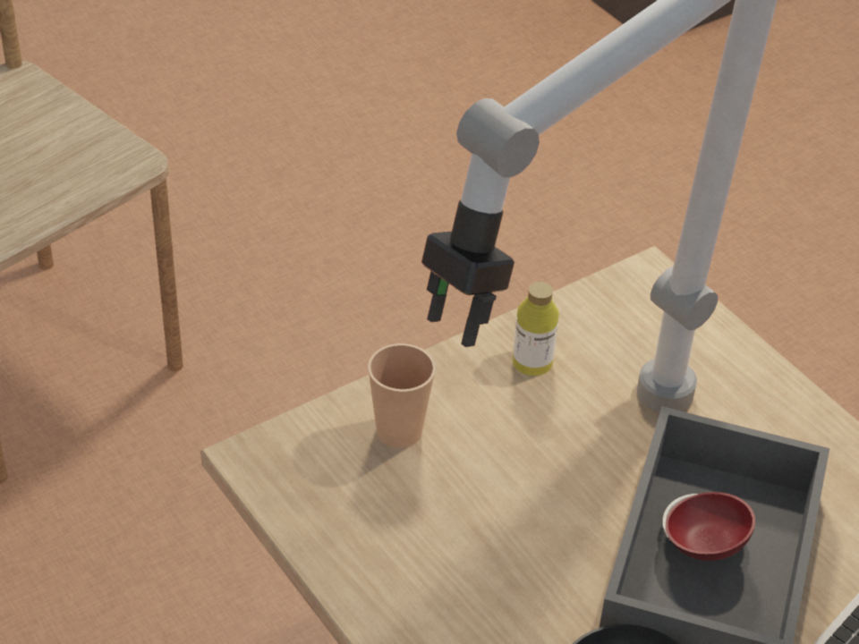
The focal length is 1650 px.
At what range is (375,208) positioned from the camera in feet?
10.846

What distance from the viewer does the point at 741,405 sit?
2.069 meters

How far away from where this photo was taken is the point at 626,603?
174.5cm

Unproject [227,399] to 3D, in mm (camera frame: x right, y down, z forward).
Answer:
(-356, 137, 2907)

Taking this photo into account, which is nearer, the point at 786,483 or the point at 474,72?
the point at 786,483

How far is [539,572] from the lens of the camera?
73.41 inches

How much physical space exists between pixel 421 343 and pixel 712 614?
127.9 centimetres

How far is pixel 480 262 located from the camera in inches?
63.01

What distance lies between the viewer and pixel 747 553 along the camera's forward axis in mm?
1893

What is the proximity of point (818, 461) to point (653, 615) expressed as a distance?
0.307 meters

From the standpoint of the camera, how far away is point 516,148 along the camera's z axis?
1.566m

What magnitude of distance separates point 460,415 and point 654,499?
26.3cm

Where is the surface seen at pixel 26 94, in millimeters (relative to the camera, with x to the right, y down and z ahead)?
(-677, -383, 2768)

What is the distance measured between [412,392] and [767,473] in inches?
17.16

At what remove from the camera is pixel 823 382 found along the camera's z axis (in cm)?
299.6

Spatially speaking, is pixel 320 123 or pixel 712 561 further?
pixel 320 123

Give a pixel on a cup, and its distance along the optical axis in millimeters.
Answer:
(400, 392), 1911 millimeters

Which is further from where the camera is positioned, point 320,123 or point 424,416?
point 320,123
